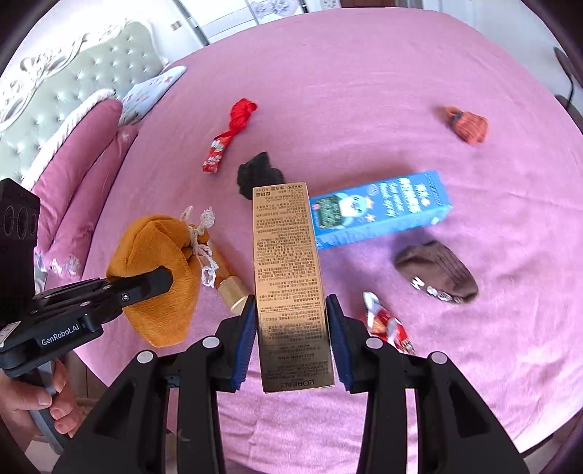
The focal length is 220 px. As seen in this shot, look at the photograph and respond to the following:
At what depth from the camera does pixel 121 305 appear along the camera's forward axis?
0.347 feet

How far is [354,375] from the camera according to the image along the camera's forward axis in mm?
66

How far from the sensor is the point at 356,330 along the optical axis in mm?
90

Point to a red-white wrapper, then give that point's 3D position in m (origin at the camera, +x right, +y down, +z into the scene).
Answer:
(386,324), at (0.080, 0.067, 0.167)

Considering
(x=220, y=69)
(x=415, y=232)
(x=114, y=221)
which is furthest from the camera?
(x=220, y=69)

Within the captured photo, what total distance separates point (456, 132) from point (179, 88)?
42.50 inches

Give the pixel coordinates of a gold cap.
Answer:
(227, 280)

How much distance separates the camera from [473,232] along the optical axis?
0.657 ft

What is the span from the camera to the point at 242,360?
0.254 feet

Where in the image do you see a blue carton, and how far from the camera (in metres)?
[379,207], 0.207 metres

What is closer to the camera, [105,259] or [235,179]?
[235,179]

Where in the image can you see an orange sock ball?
[468,124]

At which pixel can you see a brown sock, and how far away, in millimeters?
(437,272), 190 millimeters

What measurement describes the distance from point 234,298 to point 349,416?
18.3 cm

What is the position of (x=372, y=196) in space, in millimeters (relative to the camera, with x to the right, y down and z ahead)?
(83, -49, 212)

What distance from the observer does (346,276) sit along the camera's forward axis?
0.238 m

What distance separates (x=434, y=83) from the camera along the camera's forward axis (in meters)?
0.302

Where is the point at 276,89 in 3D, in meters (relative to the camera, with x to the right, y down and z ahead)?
(-0.033, -0.367, 0.437)

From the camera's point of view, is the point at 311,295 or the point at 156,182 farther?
the point at 156,182

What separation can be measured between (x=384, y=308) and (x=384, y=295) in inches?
0.55

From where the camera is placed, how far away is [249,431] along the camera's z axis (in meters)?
0.190

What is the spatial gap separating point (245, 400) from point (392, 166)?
1.149 ft

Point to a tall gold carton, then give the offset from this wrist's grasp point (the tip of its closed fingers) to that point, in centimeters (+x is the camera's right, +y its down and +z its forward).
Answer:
(288,262), offset (-0.2, -2.7, -0.9)
